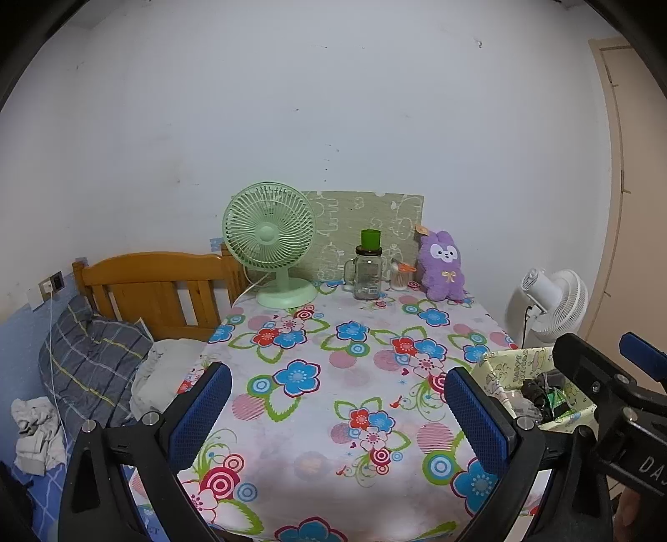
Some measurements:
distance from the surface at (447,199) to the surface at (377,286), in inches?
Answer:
14.5 inches
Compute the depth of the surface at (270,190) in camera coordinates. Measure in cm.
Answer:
50.1 centimeters
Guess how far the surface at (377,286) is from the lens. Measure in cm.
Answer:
68.8 centimeters
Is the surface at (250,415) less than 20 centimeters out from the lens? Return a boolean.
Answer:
False
